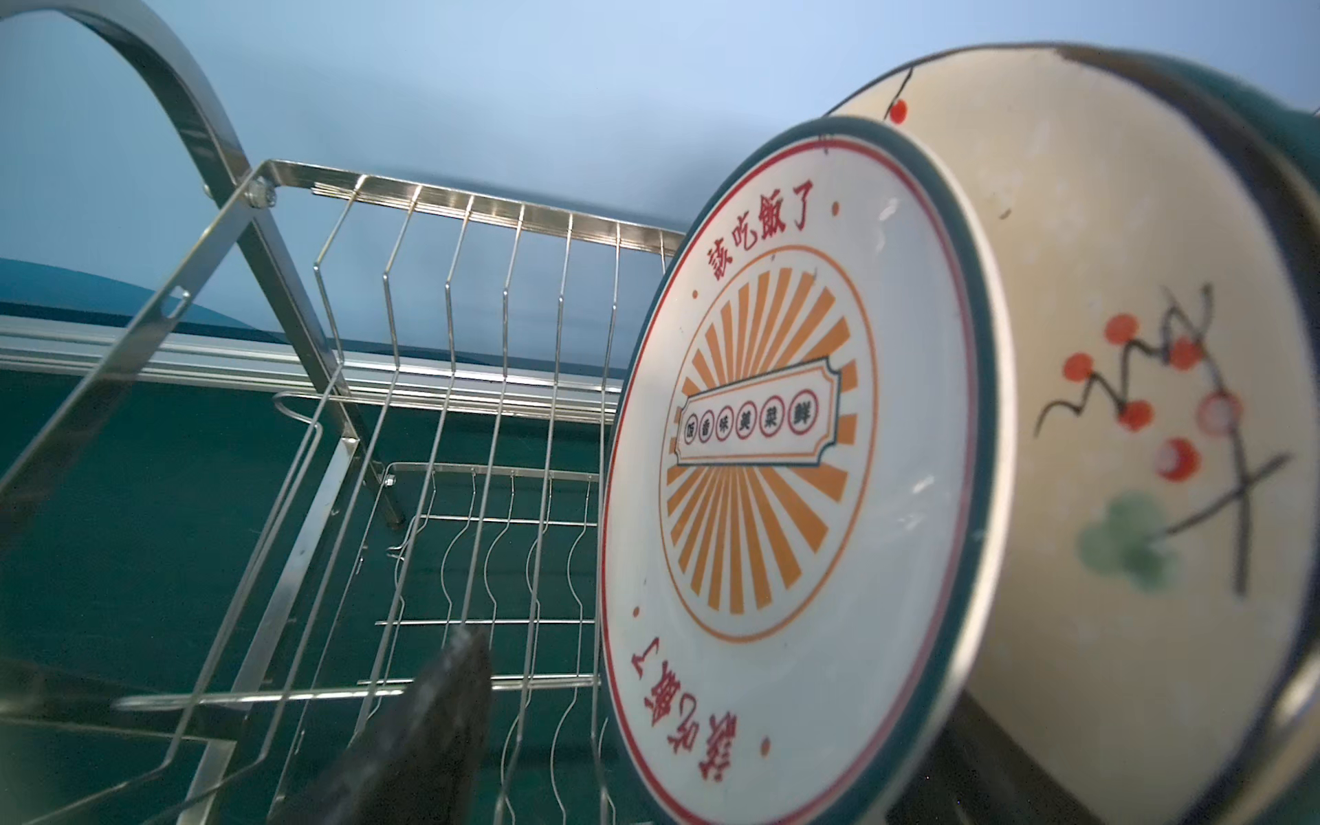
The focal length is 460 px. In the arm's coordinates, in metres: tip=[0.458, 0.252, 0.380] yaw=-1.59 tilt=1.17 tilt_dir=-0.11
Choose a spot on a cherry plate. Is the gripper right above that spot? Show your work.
Cherry plate: at (1142, 427)
Where the gripper would land: (621, 703)
Offset right in the picture ≈ 0.055 m
Offset up in the picture ≈ 0.016 m
Picture right, in the arm's axes = (cos(yaw), sin(yaw)) = (cos(-1.59), sin(-1.59)) = (-0.019, -1.000)
Picture up, in the arm's axes = (-sin(yaw), cos(yaw)) = (1.000, -0.019)
Move = offset right × picture right + offset up × picture up = 0.055 × (-0.019, -1.000) + 0.016 × (1.000, -0.019) = (0.015, -0.055) m
New position = tip + move = (0.458, 0.252) + (0.015, -0.055) = (0.473, 0.197) m
Length of the move = √(0.015² + (-0.055)²) = 0.057 m
Lined up (within 0.02 m)? 0.057 ≥ 0.02, so no
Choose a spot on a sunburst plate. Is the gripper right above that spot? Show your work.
Sunburst plate: at (771, 458)
Where the gripper would land: (621, 703)
Offset right in the picture ≈ 0.028 m
Offset up in the picture ≈ 0.044 m
Picture right, in the arm's axes = (cos(yaw), sin(yaw)) = (cos(-1.59), sin(-1.59)) = (-0.019, -1.000)
Picture up, in the arm's axes = (-sin(yaw), cos(yaw)) = (1.000, -0.019)
Move = offset right × picture right + offset up × picture up = 0.028 × (-0.019, -1.000) + 0.044 × (1.000, -0.019) = (0.043, -0.029) m
New position = tip + move = (0.458, 0.252) + (0.043, -0.029) = (0.501, 0.223) m
Length of the move = √(0.043² + (-0.029)²) = 0.052 m
Lined up (within 0.02 m)? 0.052 ≥ 0.02, so no
